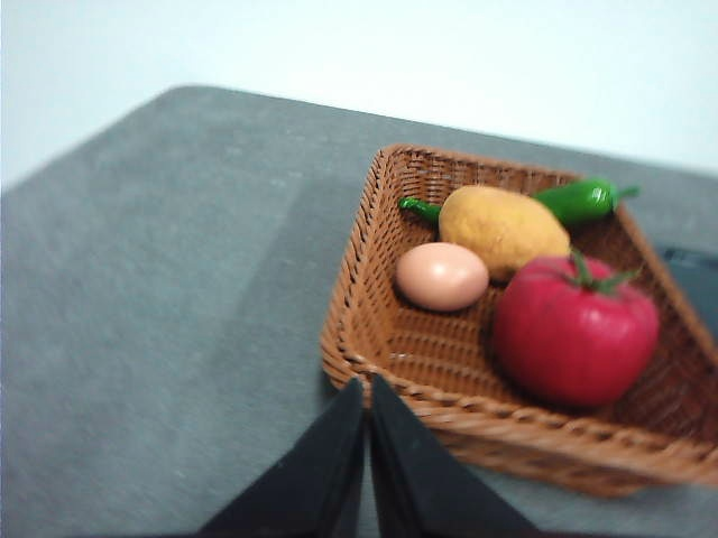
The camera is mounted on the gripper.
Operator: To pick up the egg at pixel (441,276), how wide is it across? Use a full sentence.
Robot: Side to side, the width of the egg at pixel (441,276) is about 6.1 cm.
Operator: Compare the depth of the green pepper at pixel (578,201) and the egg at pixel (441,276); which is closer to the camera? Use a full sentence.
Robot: In this photo, of the green pepper at pixel (578,201) and the egg at pixel (441,276), the one closer to the camera is the egg.
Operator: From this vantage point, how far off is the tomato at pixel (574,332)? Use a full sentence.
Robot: Looking through the camera, the tomato at pixel (574,332) is about 24.2 cm away.
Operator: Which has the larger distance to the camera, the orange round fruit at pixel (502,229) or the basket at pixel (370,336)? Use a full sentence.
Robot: Checking the orange round fruit at pixel (502,229) against the basket at pixel (370,336), the farther from the camera turns out to be the orange round fruit.
